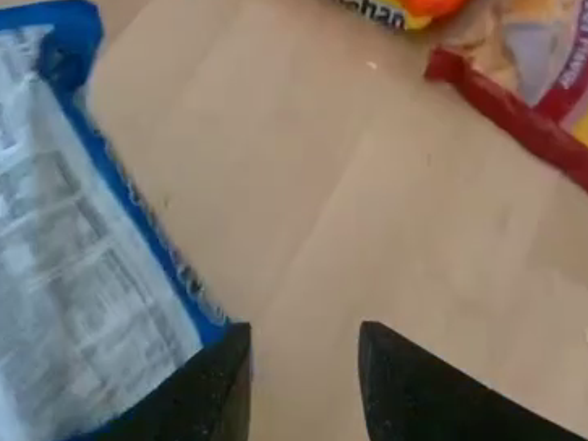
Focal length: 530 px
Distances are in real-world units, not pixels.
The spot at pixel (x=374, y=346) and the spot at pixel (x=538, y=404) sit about 0.178 m from each other.
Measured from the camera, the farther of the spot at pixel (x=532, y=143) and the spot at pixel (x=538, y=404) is the spot at pixel (x=532, y=143).
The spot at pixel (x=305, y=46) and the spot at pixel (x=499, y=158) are 0.119 m apart.
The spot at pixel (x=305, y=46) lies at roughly 0.295 m from the camera.
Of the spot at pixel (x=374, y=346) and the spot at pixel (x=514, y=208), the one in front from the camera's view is the spot at pixel (x=374, y=346).
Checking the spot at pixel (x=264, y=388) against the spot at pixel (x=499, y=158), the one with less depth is the spot at pixel (x=264, y=388).
